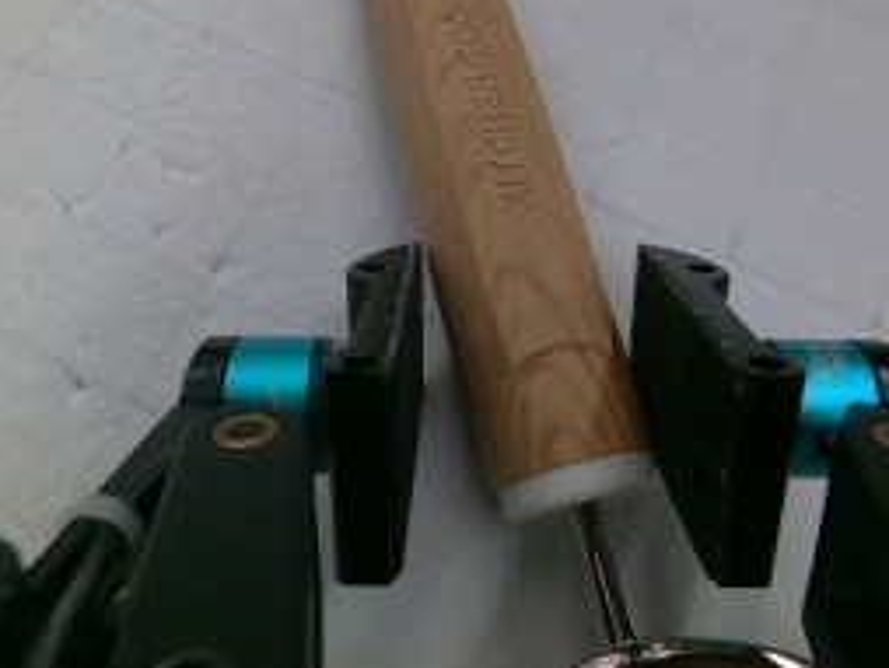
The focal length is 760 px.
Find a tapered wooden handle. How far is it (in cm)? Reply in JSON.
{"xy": [523, 306], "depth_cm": 8.5}
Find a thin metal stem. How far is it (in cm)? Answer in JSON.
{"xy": [600, 543], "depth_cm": 10.1}
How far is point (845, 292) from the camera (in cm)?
12.2
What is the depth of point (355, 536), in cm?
7.2
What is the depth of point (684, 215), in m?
0.125
